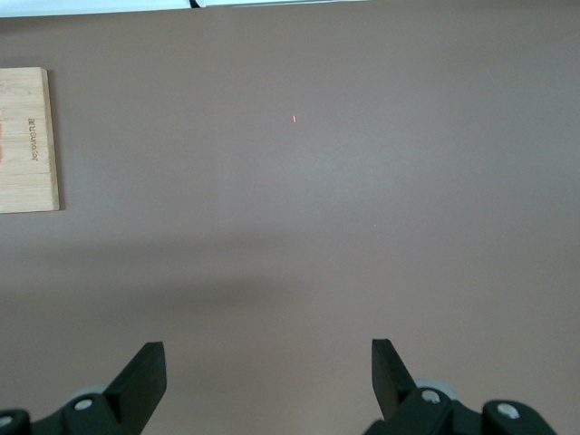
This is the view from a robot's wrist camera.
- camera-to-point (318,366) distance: 62.8cm
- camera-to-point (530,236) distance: 61.6cm
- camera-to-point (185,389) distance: 62.9cm
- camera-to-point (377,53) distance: 59.4cm
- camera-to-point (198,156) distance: 60.3cm
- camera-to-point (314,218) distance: 61.1cm
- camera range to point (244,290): 61.8cm
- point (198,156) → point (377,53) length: 35.1cm
